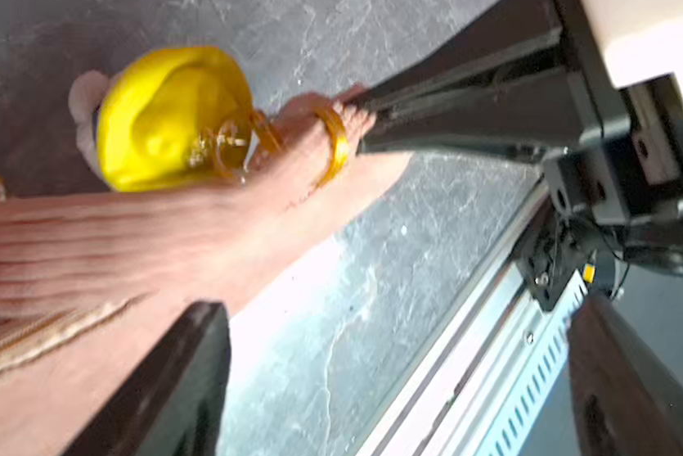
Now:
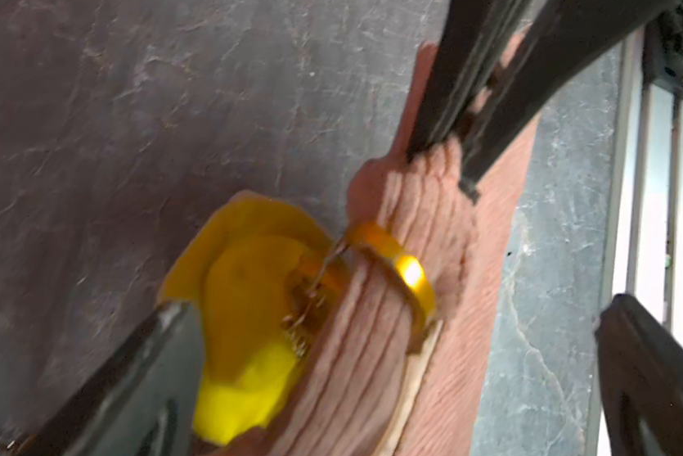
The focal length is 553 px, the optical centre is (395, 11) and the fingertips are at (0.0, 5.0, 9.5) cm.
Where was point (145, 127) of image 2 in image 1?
[172, 35]
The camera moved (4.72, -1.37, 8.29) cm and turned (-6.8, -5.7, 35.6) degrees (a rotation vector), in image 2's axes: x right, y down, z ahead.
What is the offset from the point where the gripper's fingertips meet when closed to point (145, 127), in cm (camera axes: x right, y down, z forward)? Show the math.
In image 1: (172, 35)
Lens distortion: small
Corrected for the turn = (172, 35) rotated by (6.8, 5.7, -35.6) degrees = (266, 78)
Disparity in x = 266 - 145 = 121 px
Pixels from centre = 266 - 395 = -129 px
Depth = (focal length * move right - pixels from centre * move ahead) / disparity = (553 * 4.72 - (-129) * 8.29) / 121 = (2610.16 - (-1069.41)) / 121 = 3679.57 / 121 = 30.4 cm
Right of the camera ≈ -13.8 cm
Down from the camera ≈ 6.0 cm
From the fingertips = (right, down, depth) - fingertips = (-13.8, 6.0, 30.4) - (0.0, 5.0, 9.5) = (-13.8, 1.0, 20.9) cm
Between the fingers? no
